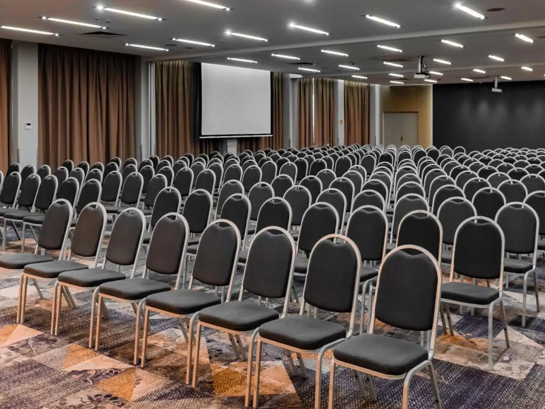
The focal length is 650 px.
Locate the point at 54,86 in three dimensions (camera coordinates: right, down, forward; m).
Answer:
(-5.10, -2.76, 15.05)

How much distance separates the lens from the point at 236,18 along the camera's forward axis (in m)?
11.3

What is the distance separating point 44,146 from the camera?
49.1 ft

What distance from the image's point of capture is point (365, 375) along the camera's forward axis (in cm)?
422

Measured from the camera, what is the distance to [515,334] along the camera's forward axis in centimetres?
535

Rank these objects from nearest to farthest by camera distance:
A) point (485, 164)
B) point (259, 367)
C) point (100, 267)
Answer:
point (259, 367)
point (100, 267)
point (485, 164)

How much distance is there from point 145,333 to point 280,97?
19458mm

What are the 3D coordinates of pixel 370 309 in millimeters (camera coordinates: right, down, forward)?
(717, 770, 4818)

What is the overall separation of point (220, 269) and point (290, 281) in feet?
2.04

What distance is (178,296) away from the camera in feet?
14.8

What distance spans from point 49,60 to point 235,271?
11453 mm

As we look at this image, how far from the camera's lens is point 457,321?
5.70 meters

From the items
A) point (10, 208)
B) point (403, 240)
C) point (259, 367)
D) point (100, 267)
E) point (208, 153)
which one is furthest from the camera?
point (208, 153)

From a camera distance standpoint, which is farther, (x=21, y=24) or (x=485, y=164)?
(x=485, y=164)

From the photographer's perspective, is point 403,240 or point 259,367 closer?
point 259,367

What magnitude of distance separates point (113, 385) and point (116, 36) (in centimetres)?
1017

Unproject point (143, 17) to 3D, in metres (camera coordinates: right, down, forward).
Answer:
(-2.18, -3.17, 10.95)

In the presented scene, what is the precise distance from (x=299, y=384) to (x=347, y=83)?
24.8 metres

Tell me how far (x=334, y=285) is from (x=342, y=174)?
827 centimetres

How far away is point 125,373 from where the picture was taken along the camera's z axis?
4435 mm

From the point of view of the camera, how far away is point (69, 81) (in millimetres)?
15317

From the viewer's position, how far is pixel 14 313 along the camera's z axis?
19.1ft

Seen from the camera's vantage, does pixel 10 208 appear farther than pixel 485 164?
No
